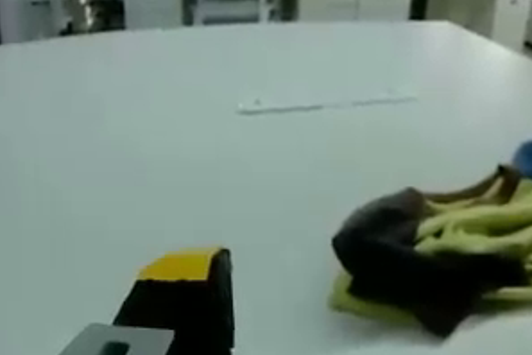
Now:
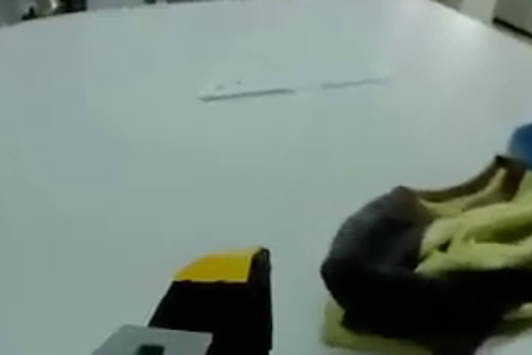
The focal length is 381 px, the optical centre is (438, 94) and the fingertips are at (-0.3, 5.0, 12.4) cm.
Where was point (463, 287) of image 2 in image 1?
[447, 265]
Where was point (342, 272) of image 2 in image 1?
[348, 244]
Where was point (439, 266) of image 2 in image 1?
[431, 248]
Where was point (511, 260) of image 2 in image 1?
[492, 248]
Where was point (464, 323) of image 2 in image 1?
[449, 297]
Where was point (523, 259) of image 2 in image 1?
[504, 248]
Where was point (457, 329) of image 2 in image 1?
[443, 302]
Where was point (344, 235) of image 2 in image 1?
[352, 221]
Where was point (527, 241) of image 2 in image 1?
[511, 234]
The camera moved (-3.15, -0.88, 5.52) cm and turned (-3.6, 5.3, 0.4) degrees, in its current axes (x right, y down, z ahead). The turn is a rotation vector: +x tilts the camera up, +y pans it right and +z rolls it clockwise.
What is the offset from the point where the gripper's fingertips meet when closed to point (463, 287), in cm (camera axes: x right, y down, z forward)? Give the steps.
In image 1: (447, 265)
Lens distortion: noticeable, but triangulation still works here
Without the rotation = (447, 265) rotated by (3.6, -5.3, -0.4) degrees = (413, 237)
Shift in x = 413 - 463 = -50 px
Pixels from centre = 413 - 438 = -25 px
Depth = (focal length * move right - pixels from centre * move ahead) / shift = (381 * (-3.15) - (-25) * 5.52) / (-50) = (-1200.15 - (-138)) / (-50) = -1062.15 / (-50) = 21.2 cm
Right of the camera ~ 1.5 cm
Down from the camera ~ 11.8 cm
From the fingertips = (right, down, depth) - fingertips = (1.5, 11.8, 21.2) - (-0.3, 5.0, 12.4) = (1.8, 6.8, 8.8) cm
Between the fingers? no
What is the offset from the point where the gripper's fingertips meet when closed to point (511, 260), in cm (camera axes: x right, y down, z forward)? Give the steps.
In image 1: (492, 248)
Lens distortion: noticeable, but triangulation still works here
Without the rotation = (492, 248) rotated by (3.6, -5.3, -0.4) degrees = (457, 219)
Shift in x = 457 - 511 = -54 px
Pixels from centre = 457 - 438 = 19 px
Depth = (focal length * move right - pixels from centre * move ahead) / shift = (381 * (-3.15) - 19 * 5.52) / (-54) = (-1200.15 - 104.88) / (-54) = -1305.03 / (-54) = 24.2 cm
Right of the camera ~ 5.0 cm
Down from the camera ~ 11.4 cm
From the fingertips = (right, down, depth) - fingertips = (5.0, 11.4, 24.2) - (-0.3, 5.0, 12.4) = (5.3, 6.4, 11.8) cm
Between the fingers? no
